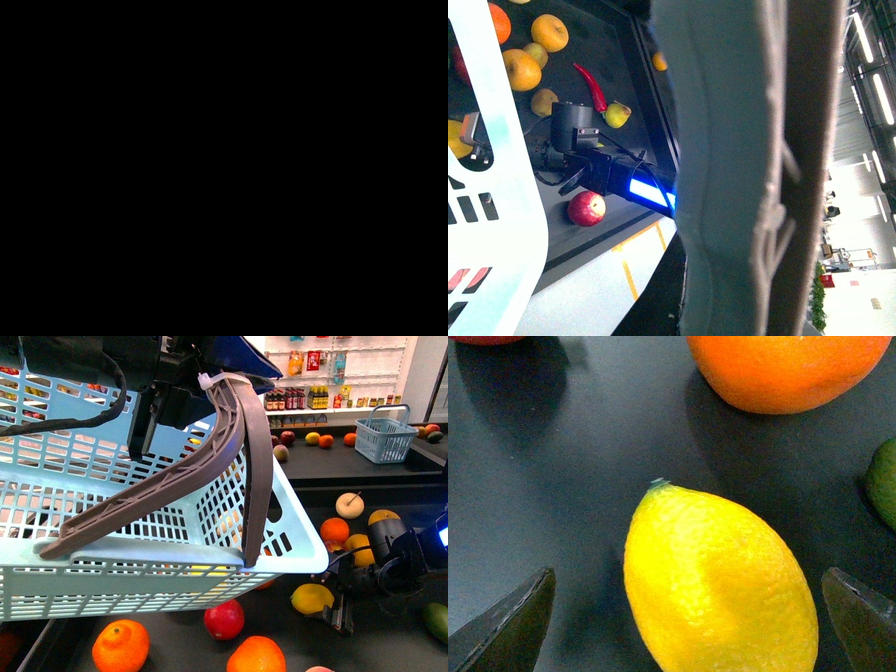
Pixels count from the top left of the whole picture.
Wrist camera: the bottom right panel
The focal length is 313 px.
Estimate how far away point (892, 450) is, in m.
0.155
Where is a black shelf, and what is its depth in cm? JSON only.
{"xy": [504, 473], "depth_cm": 15.7}
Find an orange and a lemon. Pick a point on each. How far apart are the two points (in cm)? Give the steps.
Orange: pixel (785, 356), depth ≈ 12.0 cm
Lemon: pixel (719, 591), depth ≈ 8.8 cm
Offset across the image ≈ 8.9 cm
Depth offset = 12.0 − 8.8 = 3.2 cm
Distance = √(offset across the image² + depth offset²) = √(8.9² + 3.2²) = 9.5 cm
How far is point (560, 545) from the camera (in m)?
0.150
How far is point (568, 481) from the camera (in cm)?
16.0
